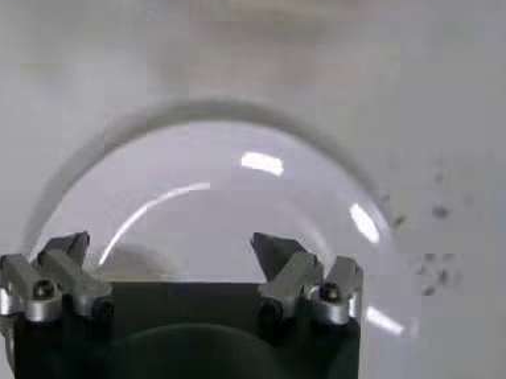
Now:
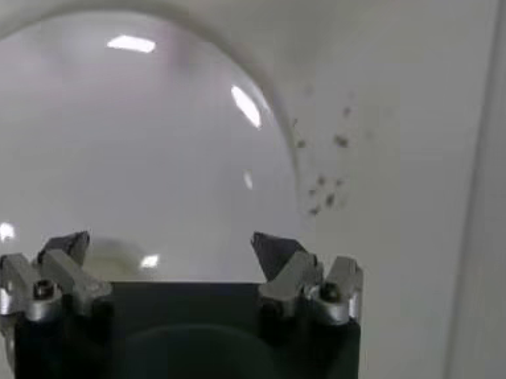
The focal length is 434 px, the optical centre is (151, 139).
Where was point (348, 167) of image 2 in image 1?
[453, 238]
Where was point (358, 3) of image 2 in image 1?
[426, 68]
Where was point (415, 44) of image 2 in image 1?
[495, 98]
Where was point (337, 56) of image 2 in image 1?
[417, 124]
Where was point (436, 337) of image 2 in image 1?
out of view
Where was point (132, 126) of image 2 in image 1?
[224, 230]
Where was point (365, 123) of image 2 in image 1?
[461, 188]
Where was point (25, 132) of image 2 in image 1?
[120, 253]
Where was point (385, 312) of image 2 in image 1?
out of view
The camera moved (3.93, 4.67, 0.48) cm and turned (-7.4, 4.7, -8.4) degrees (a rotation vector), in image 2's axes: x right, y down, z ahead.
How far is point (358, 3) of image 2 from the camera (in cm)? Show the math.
Match in image 1: (426, 68)
Lens distortion: small
Without the rotation = (426, 68) rotated by (7.4, -4.7, 8.4) degrees = (395, 52)
Shift in y = 52 − 3 = 49 px
Pixels from centre = 52 − 139 = -87 px
Depth = (focal length × move down − pixels from centre × move ahead) / shift = (434 × 4.67 − (-87) × 0.48) / 49 = (2026.78 − (-41.76)) / 49 = 2068.54 / 49 = 42.2 cm
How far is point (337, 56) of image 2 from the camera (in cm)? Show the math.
Match in image 1: (417, 124)
Lens distortion: small
Without the rotation = (417, 124) rotated by (7.4, -4.7, 8.4) degrees = (375, 105)
Shift in y = 105 − 56 = 49 px
Pixels from centre = 105 − 139 = -34 px
Depth = (focal length × move down − pixels from centre × move ahead) / shift = (434 × 4.67 − (-34) × 0.48) / 49 = (2026.78 − (-16.32)) / 49 = 2043.1 / 49 = 41.7 cm
